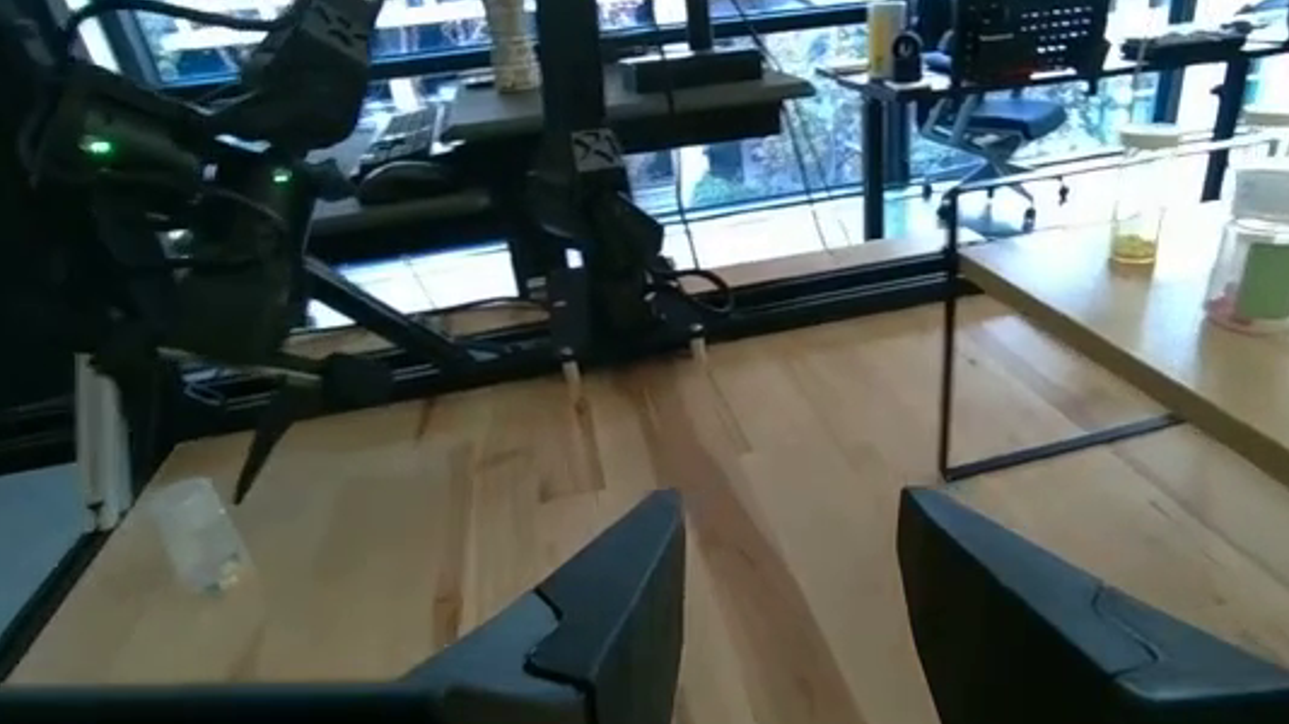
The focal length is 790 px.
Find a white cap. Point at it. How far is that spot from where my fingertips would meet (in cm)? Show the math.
Where the fingertips would meet: pixel (805, 515), depth ≈ 10.9 cm
White cap: pixel (1280, 187), depth ≈ 28.3 cm
Forward = object depth - fingertip depth = 28.3 - 10.9 = 17.4 cm
Right of the fingertips ≈ 19.1 cm
Down from the fingertips ≈ -9.0 cm
Total distance = sqrt(forward^2 + right^2 + down^2) = sqrt(17.4^2 + 19.1^2 + (-9.0)^2) = 27.4 cm
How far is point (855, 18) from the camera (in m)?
3.34
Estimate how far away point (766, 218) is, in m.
3.51
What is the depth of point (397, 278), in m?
0.90
